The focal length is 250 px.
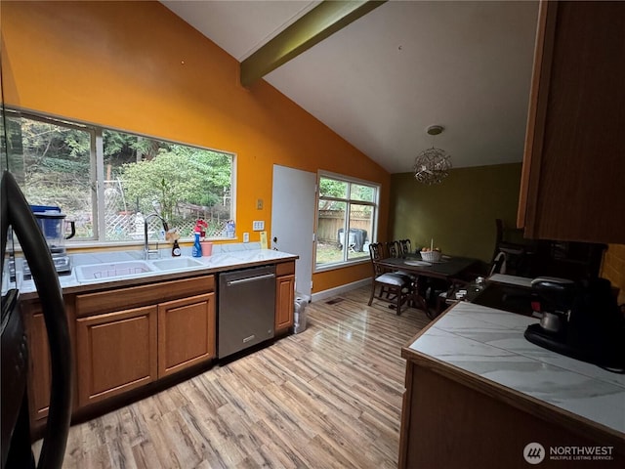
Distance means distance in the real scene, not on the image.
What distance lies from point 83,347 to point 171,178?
1458mm

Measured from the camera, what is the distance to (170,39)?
7.11ft

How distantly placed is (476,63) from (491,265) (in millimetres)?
2709

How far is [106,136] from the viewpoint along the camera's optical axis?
1.95 m

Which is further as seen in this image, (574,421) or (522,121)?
(522,121)

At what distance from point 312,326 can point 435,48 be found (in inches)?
117

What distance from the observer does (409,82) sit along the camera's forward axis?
8.56 ft

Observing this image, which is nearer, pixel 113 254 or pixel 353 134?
pixel 113 254

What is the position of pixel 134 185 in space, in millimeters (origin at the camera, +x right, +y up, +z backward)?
(-1499, 415, -2129)

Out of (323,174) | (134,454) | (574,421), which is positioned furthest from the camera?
(323,174)

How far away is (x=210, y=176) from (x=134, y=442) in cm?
211

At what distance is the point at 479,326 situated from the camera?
44.8 inches

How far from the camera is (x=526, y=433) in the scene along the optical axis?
74 centimetres

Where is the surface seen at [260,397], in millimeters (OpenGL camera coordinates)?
(-371, -1156, -1799)

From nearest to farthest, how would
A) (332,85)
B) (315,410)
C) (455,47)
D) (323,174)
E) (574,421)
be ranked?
1. (574,421)
2. (315,410)
3. (455,47)
4. (332,85)
5. (323,174)

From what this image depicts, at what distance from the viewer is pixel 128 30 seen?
1.95 metres

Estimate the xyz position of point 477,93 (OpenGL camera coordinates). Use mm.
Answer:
(1722, 1477, -2648)

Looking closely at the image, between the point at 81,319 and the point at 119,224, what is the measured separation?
869mm

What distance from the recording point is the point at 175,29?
2193 millimetres

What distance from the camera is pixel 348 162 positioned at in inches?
162

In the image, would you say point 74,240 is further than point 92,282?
Yes

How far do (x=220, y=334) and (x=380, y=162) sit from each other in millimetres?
3990

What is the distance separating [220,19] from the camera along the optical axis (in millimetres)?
2188
